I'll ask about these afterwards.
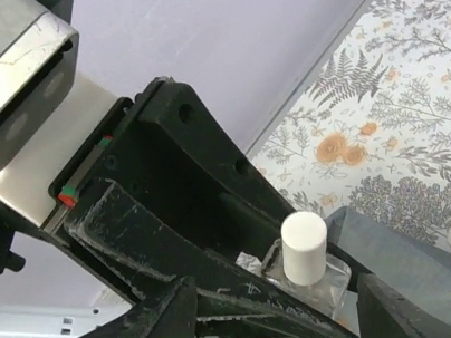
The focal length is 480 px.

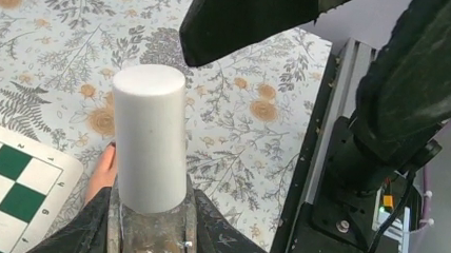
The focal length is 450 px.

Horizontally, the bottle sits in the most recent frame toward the left.
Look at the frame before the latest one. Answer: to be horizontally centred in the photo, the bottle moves left.
